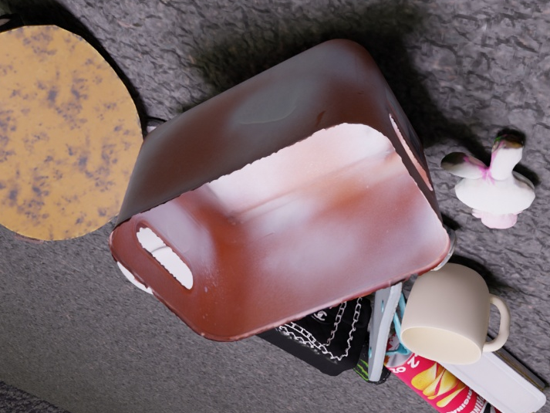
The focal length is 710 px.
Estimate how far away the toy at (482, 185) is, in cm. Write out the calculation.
Edge pixels: (462, 151), (496, 229)
Physical span ≈ 8.1 cm
Apparent span = √((496 − 462)² + (229 − 151)²) = 85 px
Distance from the camera = focal length × physical span ÷ apparent span = 710 × 8.1 ÷ 85 = 67.7 cm
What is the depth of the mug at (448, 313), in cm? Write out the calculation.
Edge pixels: (402, 317), (509, 317)
Physical span ≈ 12.6 cm
Apparent span = 509 − 402 = 107 px
Distance from the camera = focal length × physical span ÷ apparent span = 710 × 12.6 ÷ 107 = 83.6 cm
